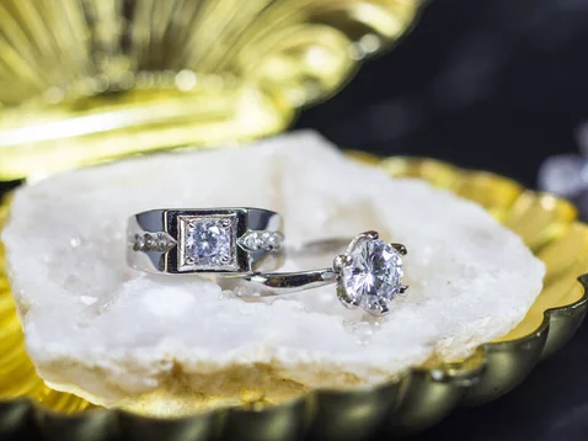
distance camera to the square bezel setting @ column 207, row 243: 168 mm
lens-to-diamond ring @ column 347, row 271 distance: 165 mm
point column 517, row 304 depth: 158 mm
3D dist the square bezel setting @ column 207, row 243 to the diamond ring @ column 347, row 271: 19 mm
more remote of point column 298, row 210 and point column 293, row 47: point column 293, row 47
